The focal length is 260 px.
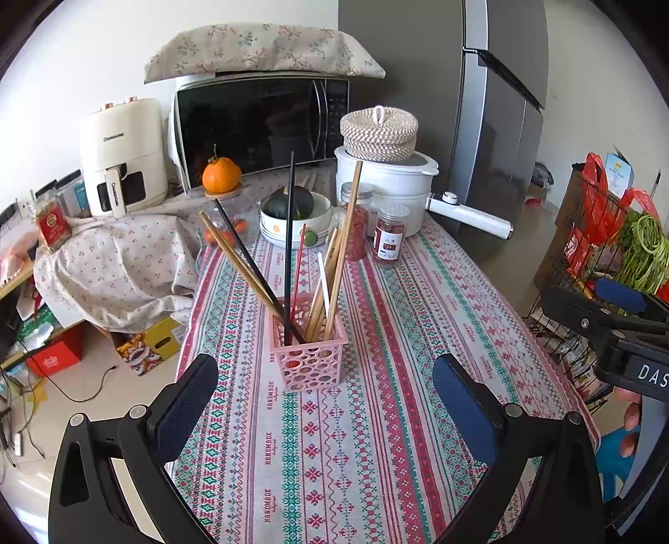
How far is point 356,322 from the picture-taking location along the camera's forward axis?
1.293 feet

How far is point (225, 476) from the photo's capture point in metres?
0.207

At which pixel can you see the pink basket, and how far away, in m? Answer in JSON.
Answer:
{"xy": [309, 364], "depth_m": 0.265}

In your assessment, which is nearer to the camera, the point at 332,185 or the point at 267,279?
the point at 267,279

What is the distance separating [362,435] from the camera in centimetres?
25.7

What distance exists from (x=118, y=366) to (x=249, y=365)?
0.650 metres

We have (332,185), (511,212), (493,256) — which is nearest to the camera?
(332,185)

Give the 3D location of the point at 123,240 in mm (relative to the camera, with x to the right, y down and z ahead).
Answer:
(-482, -99, 460)

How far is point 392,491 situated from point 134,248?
0.669m

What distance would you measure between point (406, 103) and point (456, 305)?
0.619 metres

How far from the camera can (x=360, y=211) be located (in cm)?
45.3

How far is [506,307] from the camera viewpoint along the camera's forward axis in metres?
0.412

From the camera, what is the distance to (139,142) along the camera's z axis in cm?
41.2

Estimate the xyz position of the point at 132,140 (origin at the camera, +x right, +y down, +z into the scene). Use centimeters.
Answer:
(-44.8, -32.5, 39.4)

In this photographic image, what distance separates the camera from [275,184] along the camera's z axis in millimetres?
663

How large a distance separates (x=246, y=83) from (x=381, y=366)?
2.041 ft

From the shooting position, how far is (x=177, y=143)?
43.4 cm

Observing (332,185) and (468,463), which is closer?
(468,463)

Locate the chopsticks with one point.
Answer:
[288, 268]
